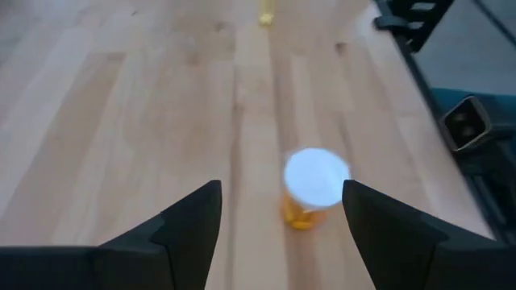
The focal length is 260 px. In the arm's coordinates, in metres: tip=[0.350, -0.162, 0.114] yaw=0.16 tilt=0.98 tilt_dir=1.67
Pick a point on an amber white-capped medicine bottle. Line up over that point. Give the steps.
Amber white-capped medicine bottle: at (311, 188)
Going straight down, the gripper lands at: (260, 260)
Offset right in the picture ≈ 0.028 m
Offset up in the picture ≈ 0.031 m
Picture right, in the arm's axes = (cos(yaw), sin(yaw)) = (cos(0.16), sin(0.16)) = (0.987, 0.159)
Picture up, in the arm's axes = (-sin(yaw), cos(yaw)) = (-0.159, 0.987)
Move = offset right × picture right + offset up × picture up = 0.028 × (0.987, 0.159) + 0.031 × (-0.159, 0.987) = (0.023, 0.035) m
Target = tip + move = (0.350, -0.162) + (0.023, 0.035) = (0.373, -0.127) m
Distance to move = √(0.023² + 0.035²) = 0.042 m
Lined up before the move (within 0.02 m)? 0.042 ≥ 0.02, so no
